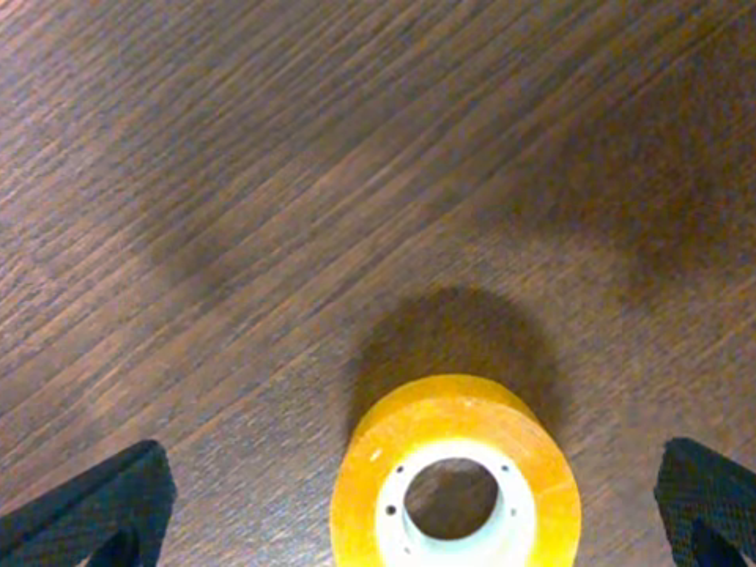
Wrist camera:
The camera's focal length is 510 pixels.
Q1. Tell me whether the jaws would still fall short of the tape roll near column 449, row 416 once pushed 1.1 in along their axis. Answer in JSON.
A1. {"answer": false}

